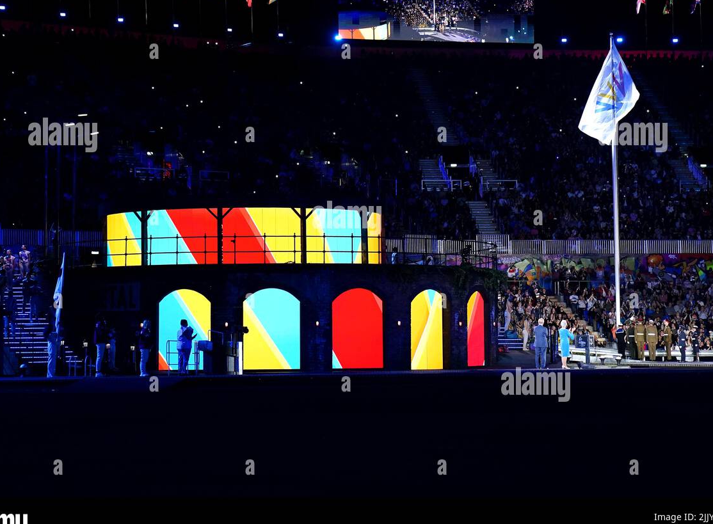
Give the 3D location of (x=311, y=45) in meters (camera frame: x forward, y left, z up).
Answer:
(76.65, 3.28, 15.71)

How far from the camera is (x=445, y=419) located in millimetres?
20041

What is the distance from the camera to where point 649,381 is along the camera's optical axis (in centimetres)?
2793

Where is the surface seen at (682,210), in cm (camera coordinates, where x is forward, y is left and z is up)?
(5729, -1761, 280)

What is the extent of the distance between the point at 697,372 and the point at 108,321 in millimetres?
19401

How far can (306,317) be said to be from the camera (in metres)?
36.3

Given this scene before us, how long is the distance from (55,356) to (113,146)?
83.8 feet

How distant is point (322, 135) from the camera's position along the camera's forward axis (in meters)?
64.2

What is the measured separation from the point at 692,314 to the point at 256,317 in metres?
22.7

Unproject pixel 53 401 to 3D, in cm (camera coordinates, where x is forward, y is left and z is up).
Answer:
(2319, 664, -306)

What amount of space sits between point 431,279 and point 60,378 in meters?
14.0

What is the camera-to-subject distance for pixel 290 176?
55.9 m

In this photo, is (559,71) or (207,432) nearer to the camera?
(207,432)

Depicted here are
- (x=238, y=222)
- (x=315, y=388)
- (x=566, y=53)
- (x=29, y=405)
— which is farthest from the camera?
(x=566, y=53)

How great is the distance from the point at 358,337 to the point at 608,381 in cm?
1119

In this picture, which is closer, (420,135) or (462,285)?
(462,285)

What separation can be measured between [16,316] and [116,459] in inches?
874

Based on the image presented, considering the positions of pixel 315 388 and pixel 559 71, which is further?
pixel 559 71

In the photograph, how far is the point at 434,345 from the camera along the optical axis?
38289mm

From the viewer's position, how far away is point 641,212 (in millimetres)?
56924

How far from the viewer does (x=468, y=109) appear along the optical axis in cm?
7038

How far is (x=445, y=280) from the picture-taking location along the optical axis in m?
38.4

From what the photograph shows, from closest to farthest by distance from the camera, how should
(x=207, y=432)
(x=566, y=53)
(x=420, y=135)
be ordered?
1. (x=207, y=432)
2. (x=420, y=135)
3. (x=566, y=53)
